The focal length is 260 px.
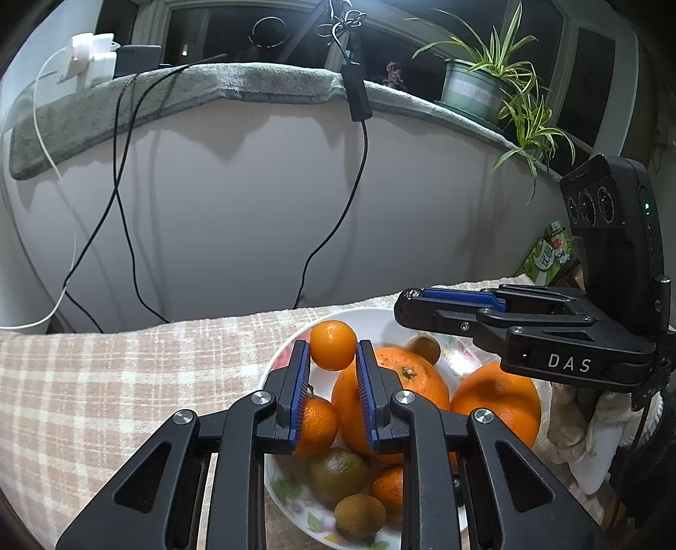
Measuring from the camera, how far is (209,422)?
6.8 centimetres

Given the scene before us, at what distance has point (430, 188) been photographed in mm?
368

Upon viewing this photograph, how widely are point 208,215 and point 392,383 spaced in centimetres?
28.9

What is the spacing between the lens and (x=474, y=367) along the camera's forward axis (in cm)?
17.9

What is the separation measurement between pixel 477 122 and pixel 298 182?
33.0cm

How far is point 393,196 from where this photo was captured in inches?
14.15

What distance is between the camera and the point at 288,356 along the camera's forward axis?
6.26 inches

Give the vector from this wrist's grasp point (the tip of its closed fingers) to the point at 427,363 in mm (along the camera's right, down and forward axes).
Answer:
(56, 14, 11)

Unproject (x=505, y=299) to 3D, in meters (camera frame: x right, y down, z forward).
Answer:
(0.115, 0.012, 0.146)

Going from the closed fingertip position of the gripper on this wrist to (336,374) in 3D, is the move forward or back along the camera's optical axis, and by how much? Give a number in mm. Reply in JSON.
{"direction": "forward", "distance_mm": 44}

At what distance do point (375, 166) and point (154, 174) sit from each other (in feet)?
0.895

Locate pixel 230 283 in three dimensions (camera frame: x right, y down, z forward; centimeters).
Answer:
(-15.5, 0.3, 37.3)

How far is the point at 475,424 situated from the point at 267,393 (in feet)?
0.222

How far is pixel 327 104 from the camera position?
0.777ft

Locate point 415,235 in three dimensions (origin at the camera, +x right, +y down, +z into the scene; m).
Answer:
(0.141, -0.080, 0.432)

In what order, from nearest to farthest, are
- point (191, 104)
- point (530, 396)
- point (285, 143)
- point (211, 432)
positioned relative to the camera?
point (211, 432)
point (530, 396)
point (191, 104)
point (285, 143)

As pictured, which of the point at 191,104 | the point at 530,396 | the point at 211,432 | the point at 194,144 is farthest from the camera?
the point at 194,144

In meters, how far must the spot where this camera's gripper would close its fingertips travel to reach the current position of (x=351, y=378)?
0.021

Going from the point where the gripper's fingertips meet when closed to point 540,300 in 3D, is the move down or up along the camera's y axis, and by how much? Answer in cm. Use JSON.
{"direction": "up", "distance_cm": 2.3}

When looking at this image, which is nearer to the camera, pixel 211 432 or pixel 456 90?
pixel 211 432

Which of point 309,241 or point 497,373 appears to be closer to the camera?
point 497,373

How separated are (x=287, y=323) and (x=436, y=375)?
5.10 inches

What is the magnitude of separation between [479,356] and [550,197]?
23.37 inches

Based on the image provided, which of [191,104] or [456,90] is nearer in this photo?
[191,104]

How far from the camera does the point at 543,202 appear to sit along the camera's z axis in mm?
498

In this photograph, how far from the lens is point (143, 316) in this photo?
349 millimetres

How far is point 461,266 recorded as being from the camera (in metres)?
0.555
